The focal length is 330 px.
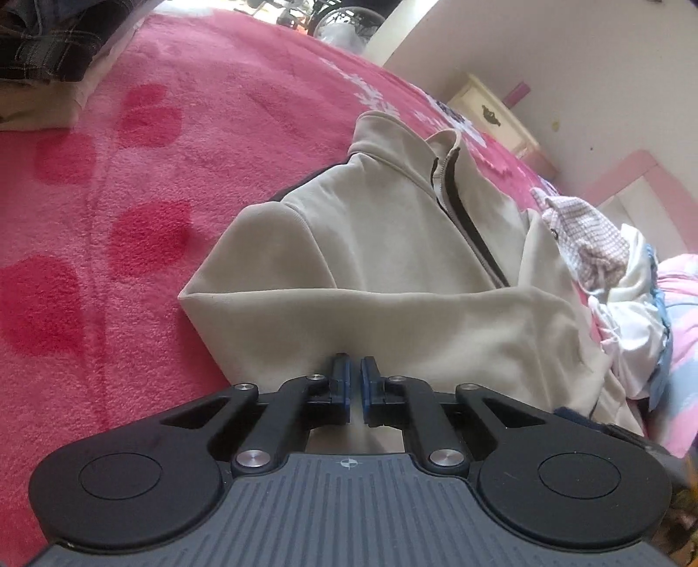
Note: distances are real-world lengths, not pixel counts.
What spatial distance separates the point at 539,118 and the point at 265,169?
5.897ft

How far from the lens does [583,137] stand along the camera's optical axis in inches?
47.21

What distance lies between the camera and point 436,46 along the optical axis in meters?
1.191

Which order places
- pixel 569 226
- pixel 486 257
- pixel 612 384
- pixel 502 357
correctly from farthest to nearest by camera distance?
pixel 569 226, pixel 612 384, pixel 486 257, pixel 502 357

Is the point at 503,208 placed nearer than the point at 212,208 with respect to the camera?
No

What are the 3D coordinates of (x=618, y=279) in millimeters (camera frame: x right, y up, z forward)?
(586, 16, 536)

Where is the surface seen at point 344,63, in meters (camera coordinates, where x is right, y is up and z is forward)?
(-0.009, 0.324, 0.392)

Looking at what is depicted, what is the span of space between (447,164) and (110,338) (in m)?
0.309

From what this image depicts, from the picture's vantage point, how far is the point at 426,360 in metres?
0.162

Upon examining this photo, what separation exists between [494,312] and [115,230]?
0.738 ft

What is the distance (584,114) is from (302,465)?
6.144 ft

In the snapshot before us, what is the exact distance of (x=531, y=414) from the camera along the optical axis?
73mm

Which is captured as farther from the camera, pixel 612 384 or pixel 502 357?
pixel 612 384

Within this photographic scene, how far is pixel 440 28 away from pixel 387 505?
1675 millimetres

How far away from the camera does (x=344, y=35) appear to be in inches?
51.70

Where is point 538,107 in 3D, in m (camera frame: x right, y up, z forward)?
(1.025, 0.978, 1.363)

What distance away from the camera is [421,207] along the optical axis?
0.813ft

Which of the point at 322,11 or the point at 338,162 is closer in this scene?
the point at 338,162

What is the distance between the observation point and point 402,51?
122.1 cm

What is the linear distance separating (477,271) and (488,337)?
0.078 m

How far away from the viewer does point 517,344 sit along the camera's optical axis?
19.7 centimetres

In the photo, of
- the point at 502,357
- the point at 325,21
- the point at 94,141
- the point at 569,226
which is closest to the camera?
the point at 94,141

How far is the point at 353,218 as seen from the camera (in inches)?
7.86
